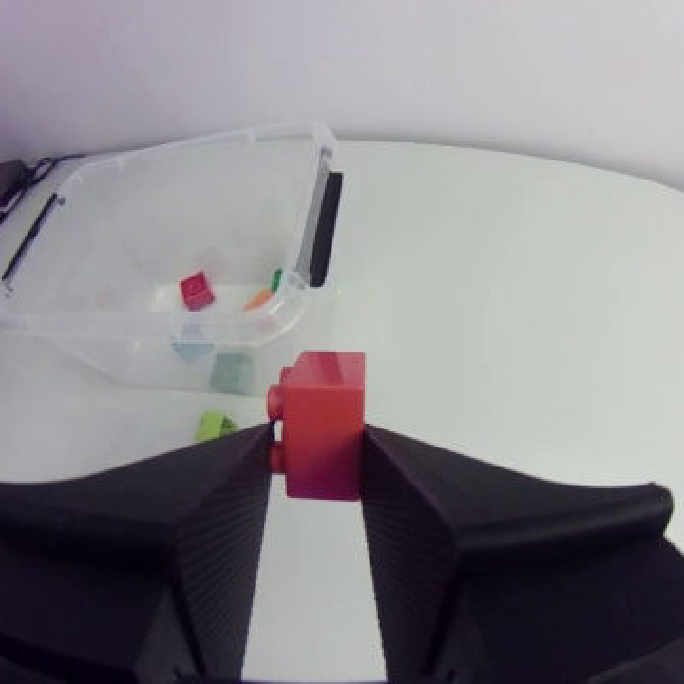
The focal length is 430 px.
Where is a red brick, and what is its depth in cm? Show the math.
Pixel: (323, 422)
Edge pixels: (282, 425), (363, 425)
Span in the image = 363 − 282 = 81 px
Real span ≈ 1.9 cm
Distance from the camera = focal length × real span / span in the image = 430 × 1.9 / 81 = 10.1 cm
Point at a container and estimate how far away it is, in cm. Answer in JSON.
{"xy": [177, 247], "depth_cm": 44.8}
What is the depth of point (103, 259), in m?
0.421
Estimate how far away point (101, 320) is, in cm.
25.5
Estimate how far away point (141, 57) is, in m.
0.549
